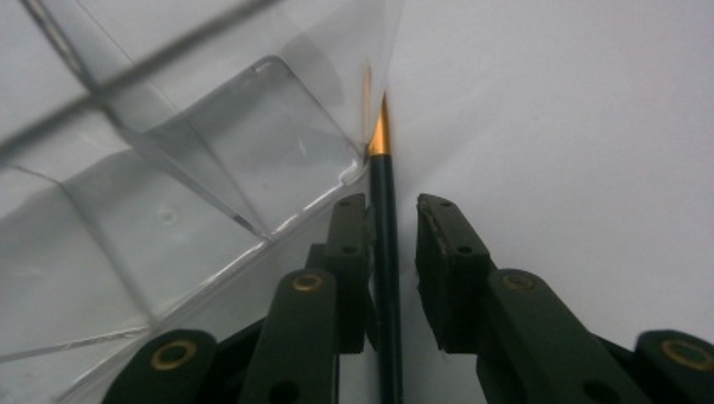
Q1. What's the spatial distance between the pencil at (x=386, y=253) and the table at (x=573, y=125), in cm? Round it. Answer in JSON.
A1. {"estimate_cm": 9}

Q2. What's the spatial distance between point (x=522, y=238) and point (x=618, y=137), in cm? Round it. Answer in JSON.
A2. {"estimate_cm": 5}

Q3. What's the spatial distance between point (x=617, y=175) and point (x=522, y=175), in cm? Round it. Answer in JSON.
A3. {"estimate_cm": 3}

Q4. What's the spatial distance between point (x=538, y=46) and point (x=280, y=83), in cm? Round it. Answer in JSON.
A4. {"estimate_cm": 10}

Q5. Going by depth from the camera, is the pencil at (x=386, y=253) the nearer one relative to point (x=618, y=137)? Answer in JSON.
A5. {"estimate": true}

